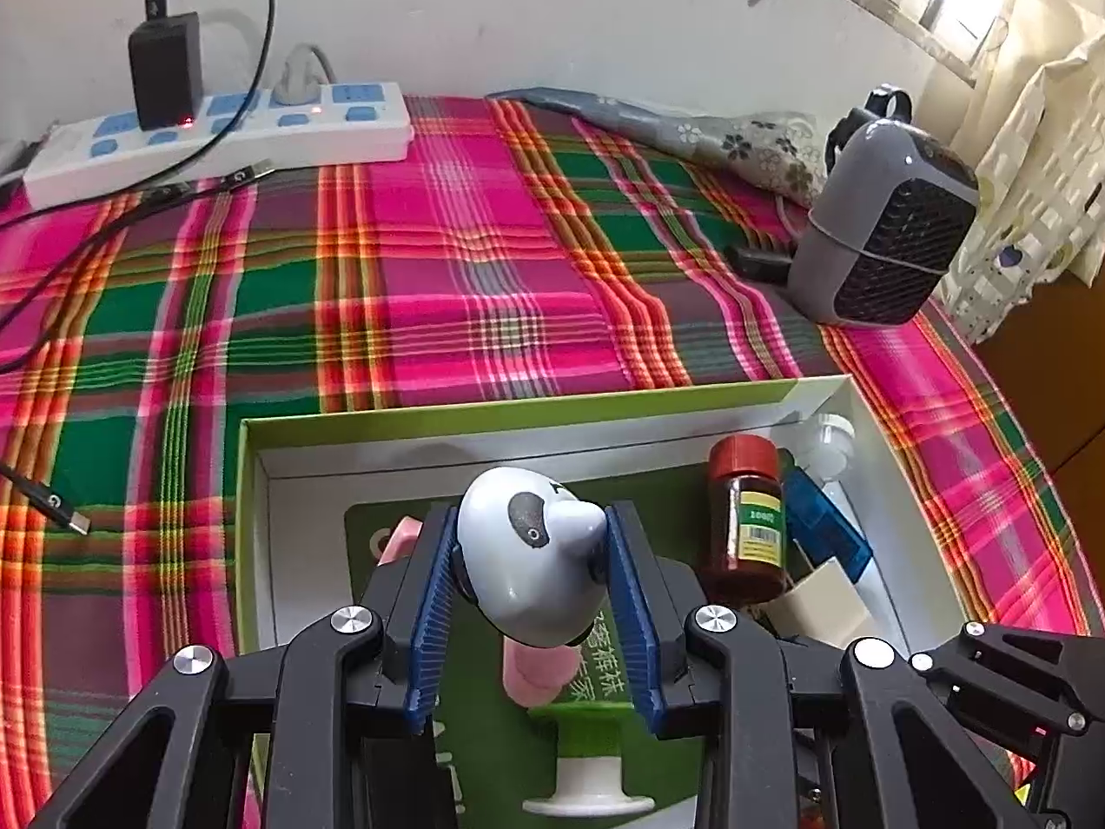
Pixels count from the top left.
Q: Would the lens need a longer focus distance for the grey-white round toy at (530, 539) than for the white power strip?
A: no
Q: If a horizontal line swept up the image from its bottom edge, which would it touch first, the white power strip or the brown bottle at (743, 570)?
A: the brown bottle
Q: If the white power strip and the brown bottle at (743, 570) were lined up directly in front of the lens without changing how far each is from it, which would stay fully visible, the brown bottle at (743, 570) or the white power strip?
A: the brown bottle
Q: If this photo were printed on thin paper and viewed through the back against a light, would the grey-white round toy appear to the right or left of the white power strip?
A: left
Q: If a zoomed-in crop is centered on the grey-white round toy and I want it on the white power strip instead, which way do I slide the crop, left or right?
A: left
